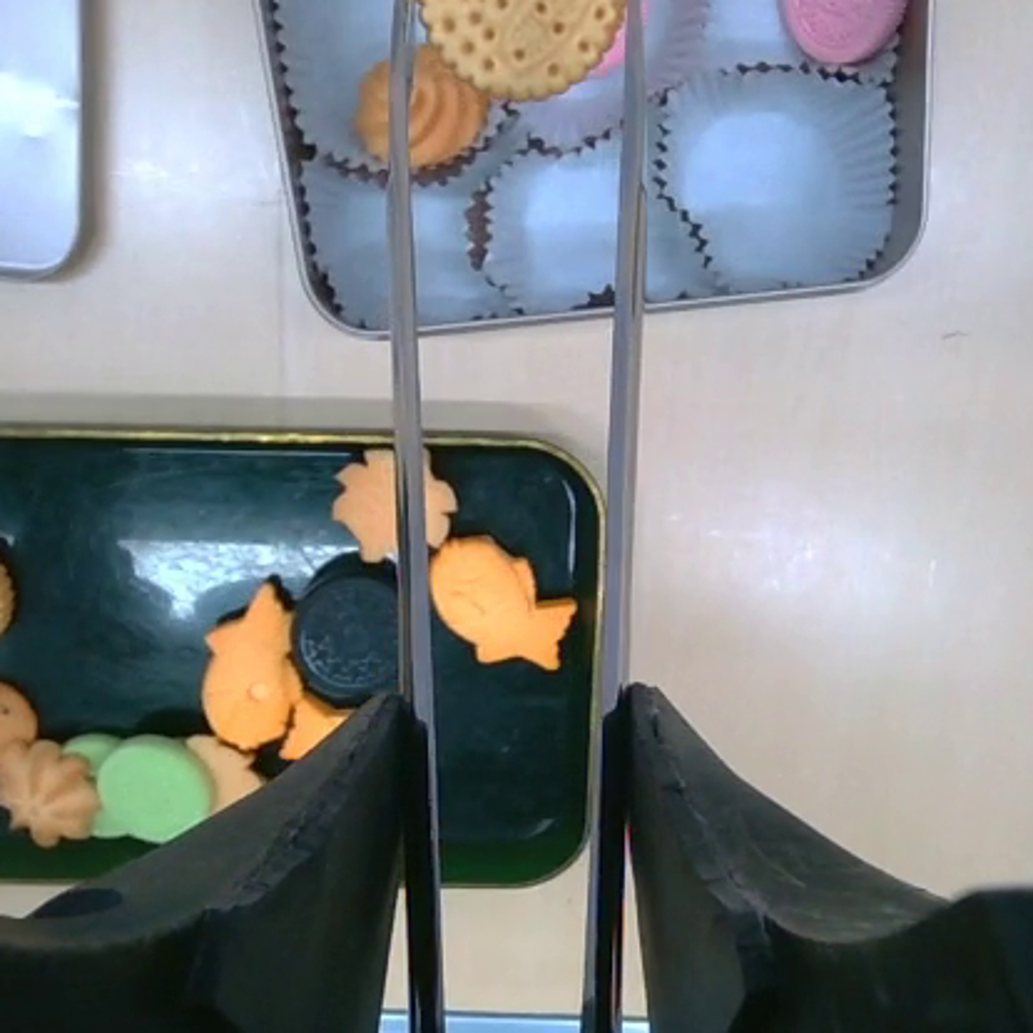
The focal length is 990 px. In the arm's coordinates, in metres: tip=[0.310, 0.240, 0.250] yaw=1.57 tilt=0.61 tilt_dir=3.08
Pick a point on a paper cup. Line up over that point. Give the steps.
Paper cup: pixel (777, 163)
Where the gripper would land: (516, 482)
Error right in the picture ≈ 0.084 m
Error up in the picture ≈ 0.103 m
Picture right, in the arm's axes = (cos(yaw), sin(yaw)) = (cos(1.57), sin(1.57)) = (0.001, 1.000)
Picture up, in the arm's axes = (-sin(yaw), cos(yaw)) = (-1.000, 0.001)
Move = error right · picture right + error up · picture up = 0.084 · (0.001, 1.000) + 0.103 · (-1.000, 0.001) = (-0.103, 0.084) m
New position = tip + move = (0.310, 0.240) + (-0.103, 0.084) = (0.207, 0.324) m
Distance to move = √((-0.103)² + 0.084²) = 0.133 m
Lined up before the move (within 0.02 m)? 0.133 ≥ 0.02, so no
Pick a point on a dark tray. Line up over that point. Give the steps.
Dark tray: pixel (140, 536)
Where the gripper would land: (516, 482)
Error right in the picture ≈ -0.138 m
Error up in the picture ≈ -0.018 m
Picture right, in the arm's axes = (cos(yaw), sin(yaw)) = (cos(1.57), sin(1.57)) = (0.001, 1.000)
Picture up, in the arm's axes = (-sin(yaw), cos(yaw)) = (-1.000, 0.001)
Move = error right · picture right + error up · picture up = -0.138 · (0.001, 1.000) + (-0.018) · (-1.000, 0.001) = (0.018, -0.138) m
New position = tip + move = (0.310, 0.240) + (0.018, -0.138) = (0.328, 0.102) m
Distance to move = √(0.018² + (-0.138)²) = 0.139 m
Lined up before the move (within 0.02 m)? 0.139 ≥ 0.02, so no
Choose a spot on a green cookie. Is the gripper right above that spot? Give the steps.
Green cookie: pixel (153, 780)
Where the gripper would land: (516, 482)
Error right in the picture ≈ -0.140 m
Error up in the picture ≈ -0.109 m
Picture right, in the arm's axes = (cos(yaw), sin(yaw)) = (cos(1.57), sin(1.57)) = (0.001, 1.000)
Picture up, in the arm's axes = (-sin(yaw), cos(yaw)) = (-1.000, 0.001)
Move = error right · picture right + error up · picture up = -0.140 · (0.001, 1.000) + (-0.109) · (-1.000, 0.001) = (0.109, -0.140) m
New position = tip + move = (0.310, 0.240) + (0.109, -0.140) = (0.419, 0.100) m
Distance to move = √(0.109² + (-0.140)²) = 0.177 m
Lined up (within 0.02 m)? 0.177 ≥ 0.02, so no
